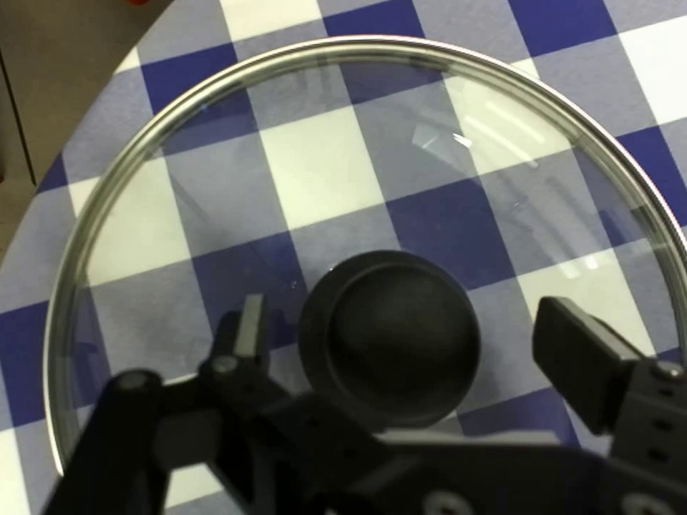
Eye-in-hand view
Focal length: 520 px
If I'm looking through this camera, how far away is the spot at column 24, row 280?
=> 7.9 inches
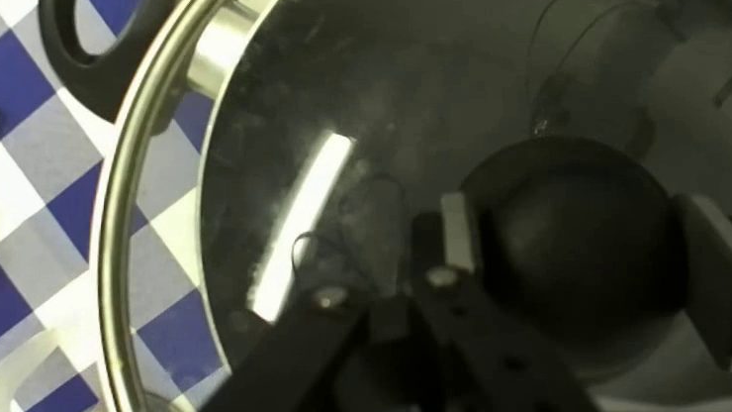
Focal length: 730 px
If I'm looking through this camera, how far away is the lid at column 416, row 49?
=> 8.8 inches
